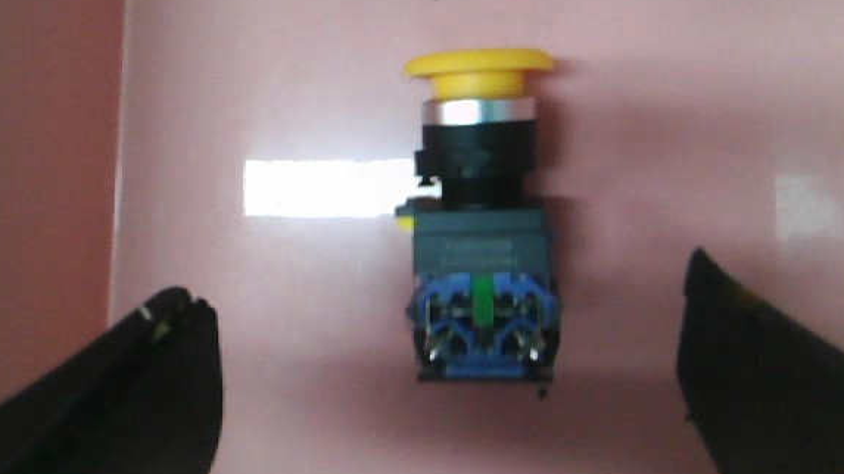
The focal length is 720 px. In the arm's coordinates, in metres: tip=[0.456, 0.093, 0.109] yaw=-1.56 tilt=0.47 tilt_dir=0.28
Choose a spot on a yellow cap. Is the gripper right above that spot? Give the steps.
Yellow cap: pixel (472, 72)
Going straight down, the gripper lands at: (478, 294)
Gap right in the picture ≈ 0.001 m
Gap up in the picture ≈ 0.052 m
Picture right, in the arm's axes = (cos(yaw), sin(yaw)) = (cos(-1.56), sin(-1.56)) = (0.011, -1.000)
Picture up, in the arm's axes = (-sin(yaw), cos(yaw)) = (1.000, 0.011)
Move = gap right · picture right + gap up · picture up = 0.001 · (0.011, -1.000) + 0.052 · (1.000, 0.011) = (0.052, 0.000) m
New position = tip + move = (0.456, 0.093) + (0.052, 0.000) = (0.508, 0.093) m
Length of the move = √(0.052² + 0.000²) = 0.052 m
Lined up (within 0.02 m)? 0.052 ≥ 0.02, so no
